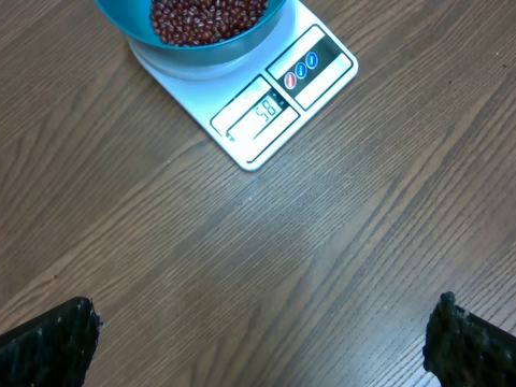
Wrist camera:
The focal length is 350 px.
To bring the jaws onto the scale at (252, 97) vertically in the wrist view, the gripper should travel 1.0 centimeters up.
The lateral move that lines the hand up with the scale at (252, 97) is 1.4 centimeters to the left.
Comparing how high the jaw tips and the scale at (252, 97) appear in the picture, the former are lower.
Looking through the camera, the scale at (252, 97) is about 32.9 centimeters away.
